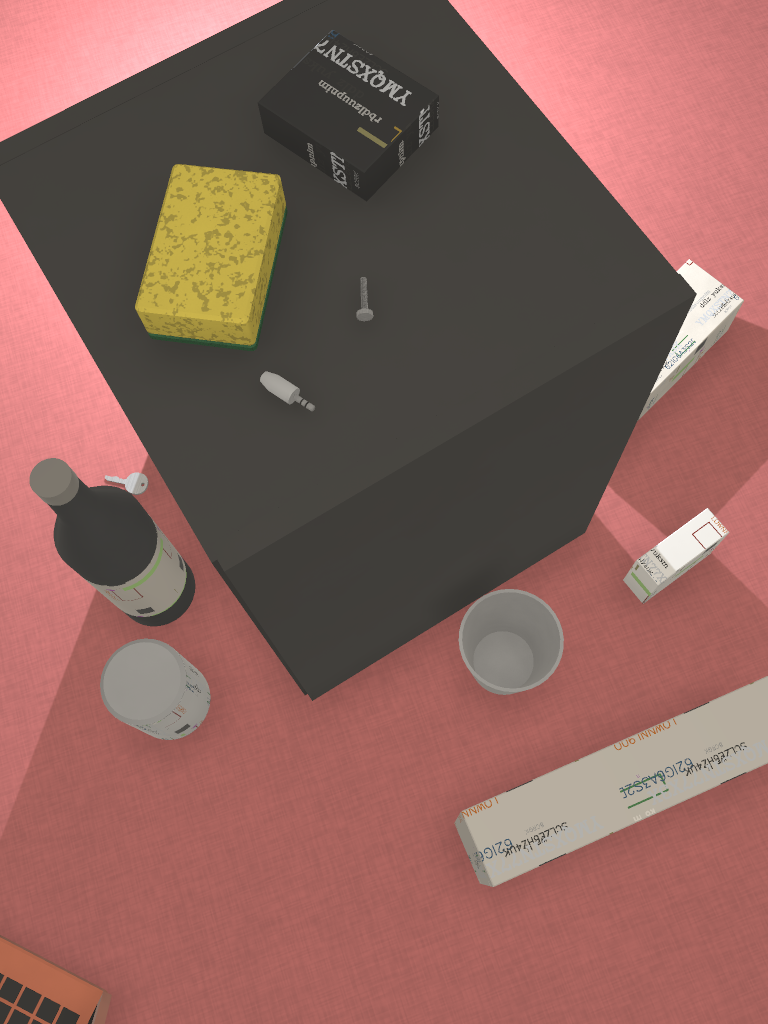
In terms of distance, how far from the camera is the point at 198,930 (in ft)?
2.94

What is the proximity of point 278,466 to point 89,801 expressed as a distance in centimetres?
52.0

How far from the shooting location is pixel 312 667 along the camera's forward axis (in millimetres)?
843

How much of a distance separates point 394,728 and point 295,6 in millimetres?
607

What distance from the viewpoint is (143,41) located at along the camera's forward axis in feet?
4.04

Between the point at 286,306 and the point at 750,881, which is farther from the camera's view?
the point at 750,881

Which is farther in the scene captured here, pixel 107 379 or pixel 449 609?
pixel 449 609

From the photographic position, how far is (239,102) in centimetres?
64.6

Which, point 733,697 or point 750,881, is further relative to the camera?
point 750,881

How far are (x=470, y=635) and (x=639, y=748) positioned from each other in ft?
0.71

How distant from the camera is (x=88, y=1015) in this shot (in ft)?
2.84

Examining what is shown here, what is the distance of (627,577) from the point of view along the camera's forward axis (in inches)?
38.13

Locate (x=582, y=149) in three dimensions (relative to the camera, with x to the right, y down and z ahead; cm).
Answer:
(22.6, -41.2, 115.4)

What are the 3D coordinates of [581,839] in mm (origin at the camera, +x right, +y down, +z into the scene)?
(140, 233, 721)

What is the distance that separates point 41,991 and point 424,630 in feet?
1.50

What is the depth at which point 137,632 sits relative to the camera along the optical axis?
98.7 centimetres

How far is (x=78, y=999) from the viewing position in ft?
2.85
